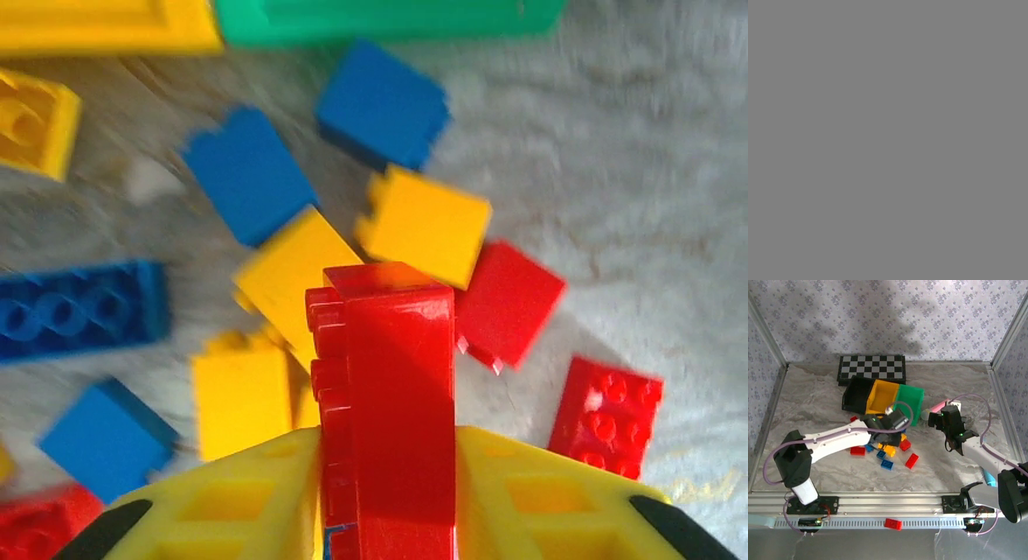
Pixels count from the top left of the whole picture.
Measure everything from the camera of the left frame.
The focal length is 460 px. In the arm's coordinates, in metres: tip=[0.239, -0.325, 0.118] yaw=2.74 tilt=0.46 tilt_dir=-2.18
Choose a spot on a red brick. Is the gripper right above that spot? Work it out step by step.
Red brick: pixel (391, 350)
Where the gripper would land: (385, 452)
Offset right in the picture ≈ -0.001 m
Offset up in the picture ≈ 0.023 m
Picture right, in the arm's axes = (cos(yaw), sin(yaw)) = (cos(2.74), sin(2.74)) = (-0.920, 0.391)
Picture up, in the arm's axes = (-sin(yaw), cos(yaw)) = (-0.391, -0.920)
Move = offset right · picture right + offset up · picture up = -0.001 · (-0.920, 0.391) + 0.023 · (-0.391, -0.920) = (-0.008, -0.022) m
Goal = tip + move = (0.239, -0.325) + (-0.008, -0.022) = (0.231, -0.347) m
Length of the move = √((-0.008)² + (-0.022)²) = 0.023 m
Lined up (within 0.02 m)? 0.023 ≥ 0.02, so no
